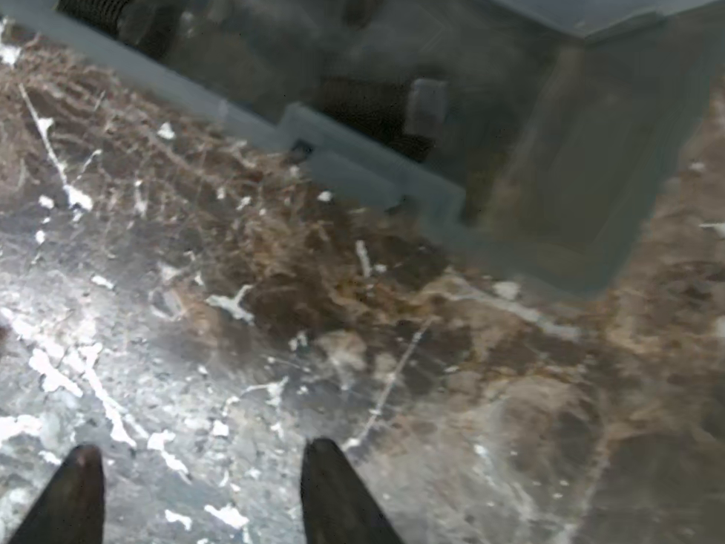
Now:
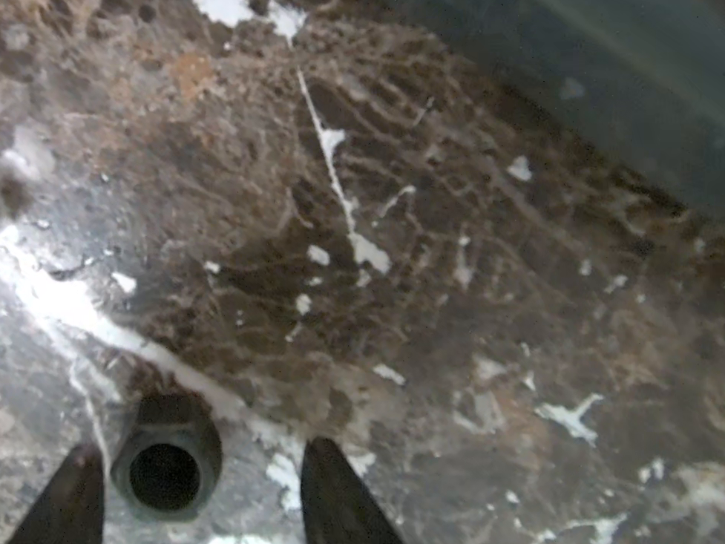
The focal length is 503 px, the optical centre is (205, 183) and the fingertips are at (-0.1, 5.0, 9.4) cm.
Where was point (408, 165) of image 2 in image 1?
[94, 136]
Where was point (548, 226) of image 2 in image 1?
[191, 167]
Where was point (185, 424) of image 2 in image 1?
out of view
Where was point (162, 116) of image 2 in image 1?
out of view
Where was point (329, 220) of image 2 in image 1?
[49, 178]
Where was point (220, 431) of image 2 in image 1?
out of view
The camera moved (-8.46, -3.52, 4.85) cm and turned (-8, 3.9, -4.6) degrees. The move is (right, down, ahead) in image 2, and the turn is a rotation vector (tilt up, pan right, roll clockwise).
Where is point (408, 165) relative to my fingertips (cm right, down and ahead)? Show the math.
Match in image 1: (94, 136)
Lens distortion: small
Corrected for the turn = (94, 136) rotated by (8, -3.9, 4.6) degrees = (61, 52)
Parallax in x = 61 - 408 = -347 px
Pixels from centre = 61 - 205 = -144 px
Depth = (focal length * move right - pixels from centre * move ahead) / parallax = (503 * (-8.46) - (-144) * 4.85) / (-347) = (-4255.38 - (-698.4)) / (-347) = -3556.98 / (-347) = 10.3 cm
Right of the camera = (x - centre x) * depth / focal length = (408 - 205) * 10.3 / 503 = 4.2 cm
Down from the camera = (y - centre y) * depth / focal length = (165 - 183) * 10.3 / 503 = -0.4 cm
Offset = (right, down, depth) - fingertips = (4.2, -0.4, 10.3) - (-0.1, 5.0, 9.4) = (4.3, -5.4, 0.9) cm
Between the fingers? no
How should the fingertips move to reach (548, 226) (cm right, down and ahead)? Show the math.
Match in image 1: (191, 167)
Lens distortion: small
Corrected for the turn = (191, 167) rotated by (8, -3.9, 4.6) degrees = (160, 93)
Parallax in x = 160 - 548 = -388 px
Pixels from centre = 160 - 205 = -45 px
Depth = (focal length * move right - pixels from centre * move ahead) / parallax = (503 * (-8.46) - (-45) * 4.85) / (-388) = (-4255.38 - (-218.25)) / (-388) = -4037.13 / (-388) = 10.4 cm
Right of the camera = (x - centre x) * depth / focal length = (548 - 205) * 10.4 / 503 = 7.1 cm
Down from the camera = (y - centre y) * depth / focal length = (226 - 183) * 10.4 / 503 = 0.9 cm
Offset = (right, down, depth) - fingertips = (7.1, 0.9, 10.4) - (-0.1, 5.0, 9.4) = (7.2, -4.1, 1.0) cm
Between the fingers? no
